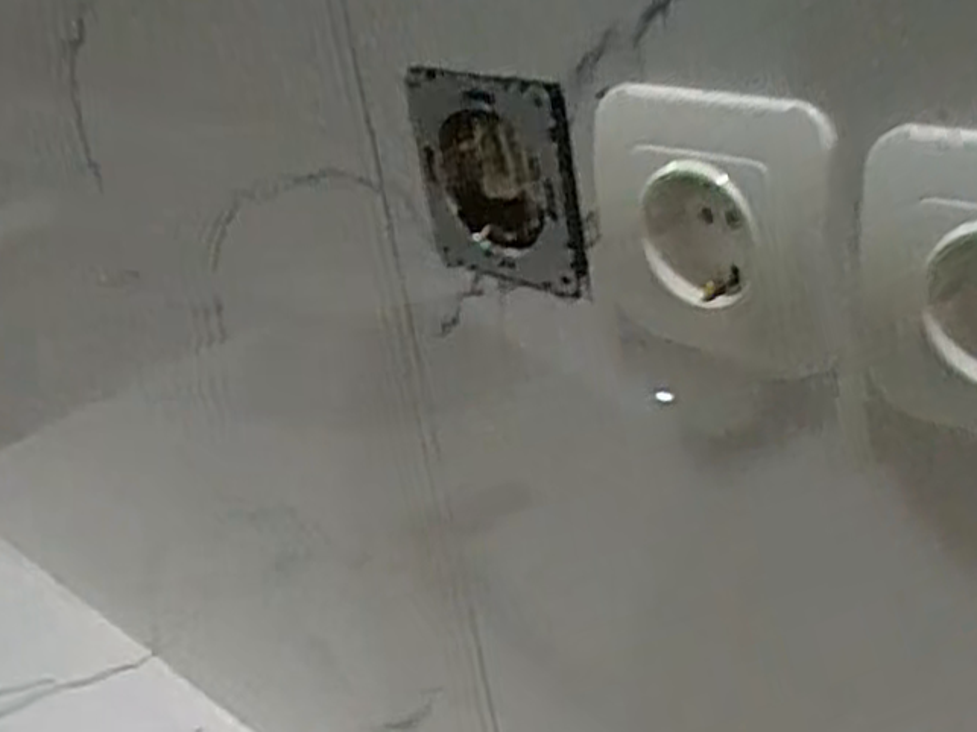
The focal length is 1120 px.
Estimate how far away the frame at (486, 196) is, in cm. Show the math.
Opposite edges: (411, 67), (582, 296)
True size ≈ 9.9 cm
Size in the image = √((582 − 411)² + (296 − 67)²) = 286 px
Depth = focal length × true size ÷ size in the image = 1120 × 9.9 ÷ 286 = 38.8 cm
